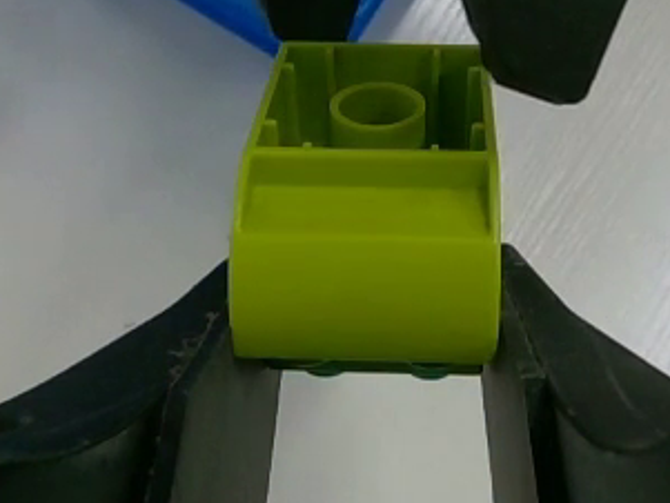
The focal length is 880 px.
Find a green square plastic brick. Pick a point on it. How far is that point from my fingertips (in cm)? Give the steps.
Where the fingertips would meet: pixel (380, 261), depth ≈ 14.9 cm
Green square plastic brick: pixel (363, 250), depth ≈ 10.0 cm
Ahead = object depth − fingertip depth = 10.0 − 14.9 = -4.9 cm
Right of the fingertips ≈ 0.0 cm
Down from the fingertips ≈ -0.7 cm
Distance = √(ahead² + right² + down²) = √((-4.9)² + 0.0² + (-0.7)²) = 4.9 cm
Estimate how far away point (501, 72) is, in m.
0.10
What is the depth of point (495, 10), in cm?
9.1
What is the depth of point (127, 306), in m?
0.33
